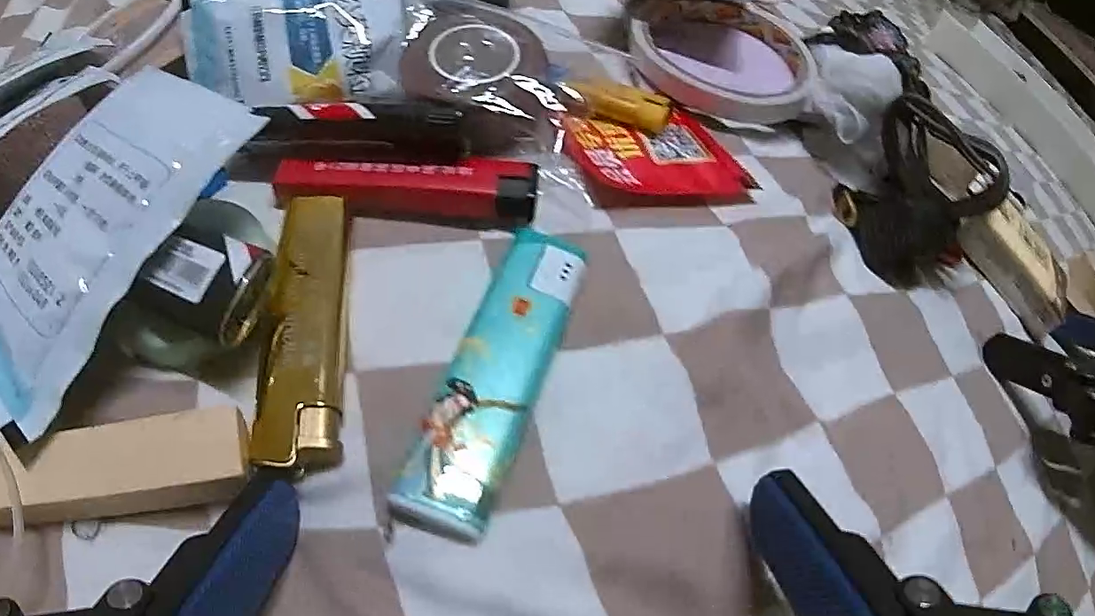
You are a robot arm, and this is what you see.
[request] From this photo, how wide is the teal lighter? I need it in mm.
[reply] about 21 mm
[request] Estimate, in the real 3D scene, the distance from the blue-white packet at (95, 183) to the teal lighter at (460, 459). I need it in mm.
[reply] about 114 mm
